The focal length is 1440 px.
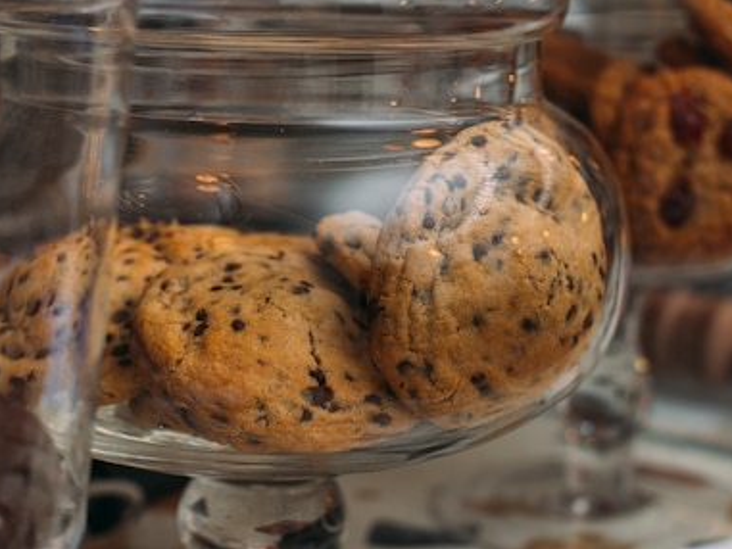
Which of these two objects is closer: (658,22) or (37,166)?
(37,166)

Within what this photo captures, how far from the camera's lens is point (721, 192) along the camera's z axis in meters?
0.73

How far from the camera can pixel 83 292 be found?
44 centimetres

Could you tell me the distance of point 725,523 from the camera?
802mm

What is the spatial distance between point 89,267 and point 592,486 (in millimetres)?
453

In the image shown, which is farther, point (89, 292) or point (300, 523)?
point (300, 523)

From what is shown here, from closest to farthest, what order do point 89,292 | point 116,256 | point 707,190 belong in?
point 89,292
point 116,256
point 707,190

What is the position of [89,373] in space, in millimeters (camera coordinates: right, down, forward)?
(-86, 31, 450)

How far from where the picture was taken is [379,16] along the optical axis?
498 mm

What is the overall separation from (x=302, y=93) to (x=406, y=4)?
0.05m

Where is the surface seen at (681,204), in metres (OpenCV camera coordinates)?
(0.16, -0.04, 0.72)

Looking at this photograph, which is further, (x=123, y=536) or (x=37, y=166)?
(x=123, y=536)

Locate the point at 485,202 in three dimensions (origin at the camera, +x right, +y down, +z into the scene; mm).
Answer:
(41, -25, 500)

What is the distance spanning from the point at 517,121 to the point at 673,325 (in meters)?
0.52

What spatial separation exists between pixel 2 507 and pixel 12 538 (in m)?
0.01

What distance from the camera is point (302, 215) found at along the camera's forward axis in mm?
507

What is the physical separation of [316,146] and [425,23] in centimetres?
6

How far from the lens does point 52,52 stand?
0.46m

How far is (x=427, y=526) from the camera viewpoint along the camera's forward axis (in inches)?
30.7

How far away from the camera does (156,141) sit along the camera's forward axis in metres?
0.50

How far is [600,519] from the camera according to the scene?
2.63ft

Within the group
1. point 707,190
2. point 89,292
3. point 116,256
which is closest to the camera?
point 89,292

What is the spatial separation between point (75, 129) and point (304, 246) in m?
0.10
